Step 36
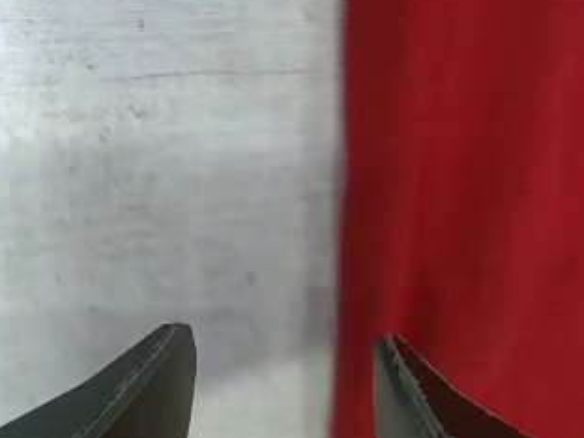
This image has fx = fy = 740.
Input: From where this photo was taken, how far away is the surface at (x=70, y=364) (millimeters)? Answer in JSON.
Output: {"result_mm": 158}
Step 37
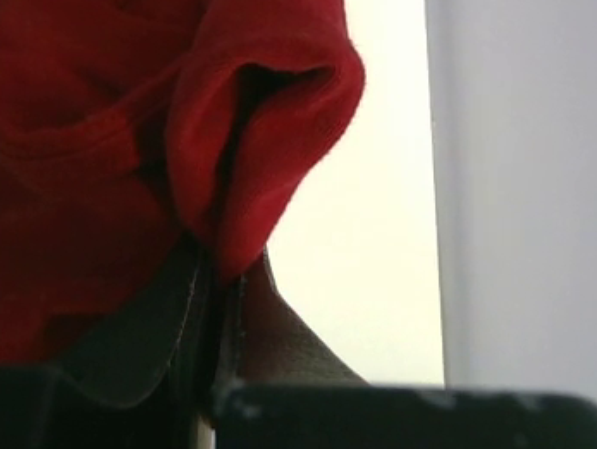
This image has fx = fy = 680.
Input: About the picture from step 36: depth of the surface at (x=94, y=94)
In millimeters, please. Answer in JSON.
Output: {"result_mm": 145}
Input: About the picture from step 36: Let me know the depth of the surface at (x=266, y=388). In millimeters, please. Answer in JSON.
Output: {"result_mm": 174}
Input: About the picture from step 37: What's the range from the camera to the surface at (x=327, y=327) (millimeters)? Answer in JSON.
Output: {"result_mm": 641}
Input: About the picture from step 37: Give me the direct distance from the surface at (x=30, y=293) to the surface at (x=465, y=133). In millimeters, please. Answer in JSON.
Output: {"result_mm": 509}
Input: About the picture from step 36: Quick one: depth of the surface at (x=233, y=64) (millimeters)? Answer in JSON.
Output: {"result_mm": 151}
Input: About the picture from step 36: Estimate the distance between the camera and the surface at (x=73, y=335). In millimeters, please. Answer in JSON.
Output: {"result_mm": 156}
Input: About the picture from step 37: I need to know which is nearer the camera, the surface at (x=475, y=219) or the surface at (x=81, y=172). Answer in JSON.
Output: {"result": "surface at (x=81, y=172)"}
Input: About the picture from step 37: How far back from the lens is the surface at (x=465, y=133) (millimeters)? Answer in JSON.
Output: {"result_mm": 607}
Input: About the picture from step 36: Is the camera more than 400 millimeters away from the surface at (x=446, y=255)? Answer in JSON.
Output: {"result": false}
